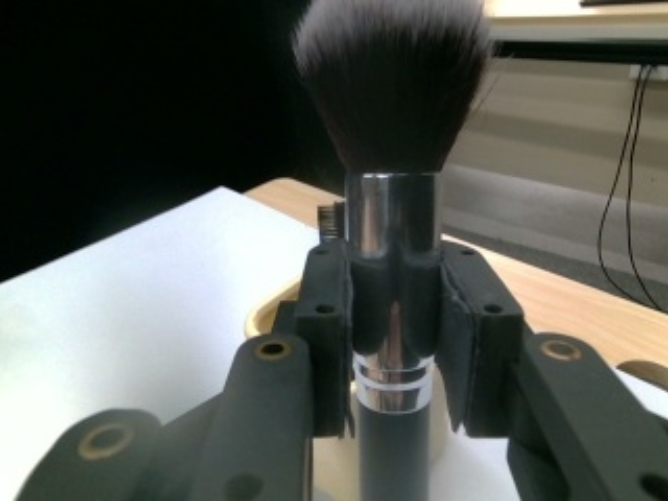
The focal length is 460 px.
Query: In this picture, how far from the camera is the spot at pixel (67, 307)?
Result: As far as I can tell, the spot at pixel (67, 307) is 45.1 cm from the camera.
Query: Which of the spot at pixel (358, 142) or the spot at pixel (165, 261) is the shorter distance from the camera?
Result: Of the spot at pixel (358, 142) and the spot at pixel (165, 261), the lower depth value goes to the spot at pixel (358, 142).
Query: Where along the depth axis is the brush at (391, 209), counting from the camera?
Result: The camera sees the brush at (391, 209) at a depth of 7.5 cm.
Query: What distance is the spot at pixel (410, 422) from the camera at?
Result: Measured from the camera, the spot at pixel (410, 422) is 8.8 cm away.
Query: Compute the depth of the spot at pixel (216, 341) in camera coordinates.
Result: The spot at pixel (216, 341) lies at roughly 38.0 cm from the camera.
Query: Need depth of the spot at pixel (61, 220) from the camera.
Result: The distance between the lens and the spot at pixel (61, 220) is 84.4 cm.
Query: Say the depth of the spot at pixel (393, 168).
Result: The photo places the spot at pixel (393, 168) at a depth of 7.3 cm.
